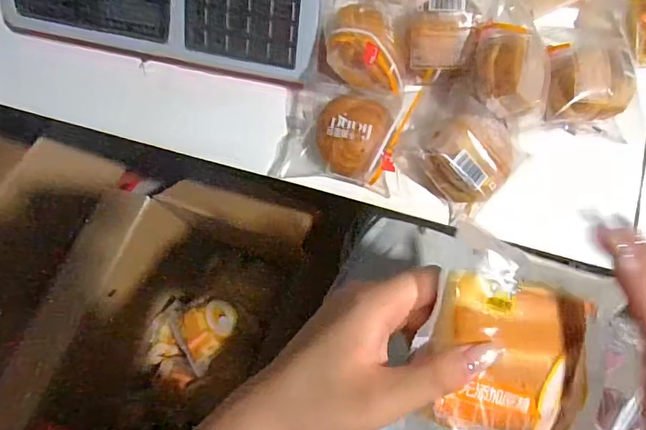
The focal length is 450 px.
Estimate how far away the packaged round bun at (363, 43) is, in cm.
42.1
